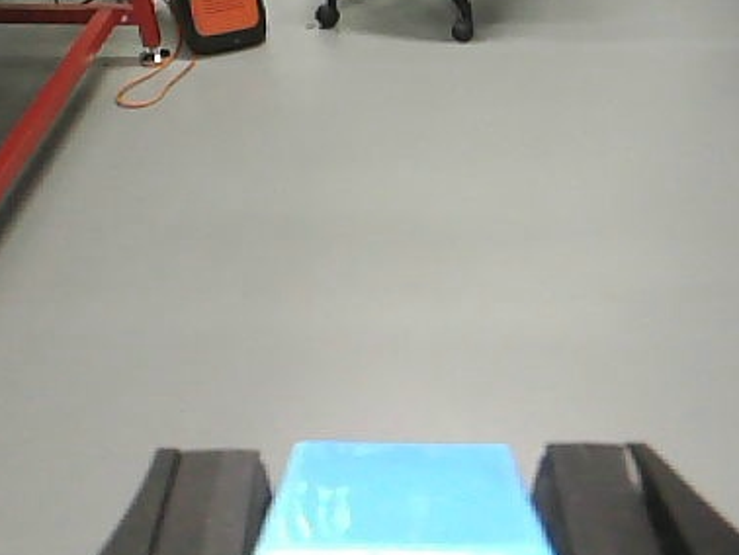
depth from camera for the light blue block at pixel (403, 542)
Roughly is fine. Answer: 10 cm
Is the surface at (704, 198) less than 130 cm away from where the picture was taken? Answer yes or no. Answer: No
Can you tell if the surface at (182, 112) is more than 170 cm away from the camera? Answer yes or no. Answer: Yes
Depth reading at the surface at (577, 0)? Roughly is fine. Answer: 258 cm
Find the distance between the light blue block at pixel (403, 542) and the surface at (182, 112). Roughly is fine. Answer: 226 cm
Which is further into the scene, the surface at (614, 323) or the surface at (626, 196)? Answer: The surface at (626, 196)
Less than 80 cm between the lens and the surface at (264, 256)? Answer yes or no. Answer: No
